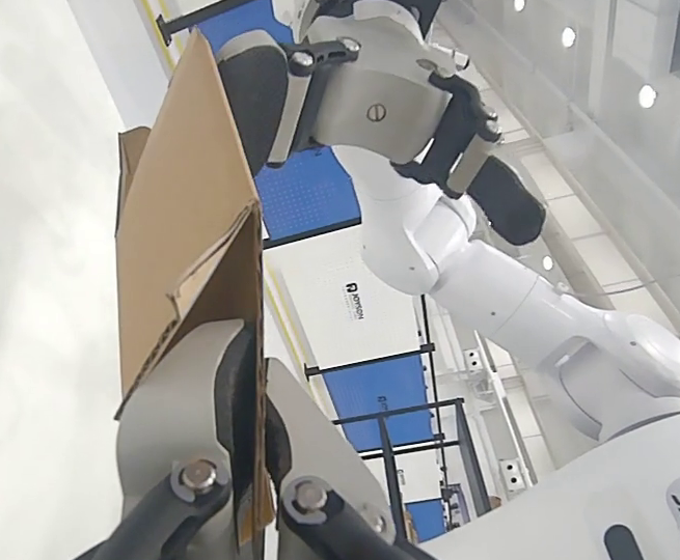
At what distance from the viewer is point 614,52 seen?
5.32m

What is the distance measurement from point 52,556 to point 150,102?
246.7 centimetres

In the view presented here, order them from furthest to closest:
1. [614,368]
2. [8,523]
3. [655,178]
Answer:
[655,178]
[614,368]
[8,523]

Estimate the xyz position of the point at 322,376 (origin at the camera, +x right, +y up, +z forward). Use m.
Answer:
(-0.143, -0.816, 4.192)

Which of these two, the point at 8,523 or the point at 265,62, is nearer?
the point at 265,62

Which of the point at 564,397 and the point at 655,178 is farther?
the point at 655,178

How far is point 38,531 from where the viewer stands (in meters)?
0.28

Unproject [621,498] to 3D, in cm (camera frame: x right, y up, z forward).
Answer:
(22.6, -17.4, 40.4)

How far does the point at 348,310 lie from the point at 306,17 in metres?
3.84

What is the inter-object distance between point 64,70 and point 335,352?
12.943 ft

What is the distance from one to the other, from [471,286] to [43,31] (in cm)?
49.6

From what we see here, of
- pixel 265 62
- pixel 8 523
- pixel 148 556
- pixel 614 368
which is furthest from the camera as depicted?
pixel 614 368

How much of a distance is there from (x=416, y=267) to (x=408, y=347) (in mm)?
3824

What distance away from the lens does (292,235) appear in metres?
3.72

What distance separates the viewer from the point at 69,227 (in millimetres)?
424

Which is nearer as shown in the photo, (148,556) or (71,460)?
(148,556)

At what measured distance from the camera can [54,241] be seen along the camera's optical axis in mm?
396

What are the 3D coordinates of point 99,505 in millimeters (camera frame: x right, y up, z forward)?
(-195, -182, 358)

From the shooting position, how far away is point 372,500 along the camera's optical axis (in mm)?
84

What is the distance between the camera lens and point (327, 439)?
95mm

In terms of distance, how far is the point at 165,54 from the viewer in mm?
2788

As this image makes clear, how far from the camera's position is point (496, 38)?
6.83 m

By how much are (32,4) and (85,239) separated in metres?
0.22
